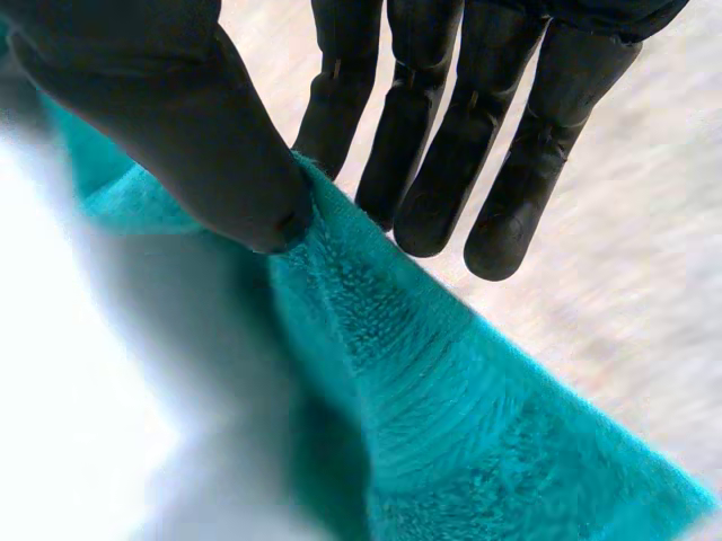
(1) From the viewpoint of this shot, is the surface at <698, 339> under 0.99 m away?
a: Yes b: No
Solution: a
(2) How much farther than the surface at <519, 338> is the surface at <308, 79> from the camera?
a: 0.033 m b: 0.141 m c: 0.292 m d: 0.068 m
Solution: b
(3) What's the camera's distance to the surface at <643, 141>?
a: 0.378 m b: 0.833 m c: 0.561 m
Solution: c
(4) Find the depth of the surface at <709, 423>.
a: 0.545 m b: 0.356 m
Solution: a
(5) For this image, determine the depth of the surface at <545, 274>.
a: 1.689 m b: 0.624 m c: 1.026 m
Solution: b
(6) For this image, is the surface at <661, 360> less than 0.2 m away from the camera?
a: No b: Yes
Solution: a
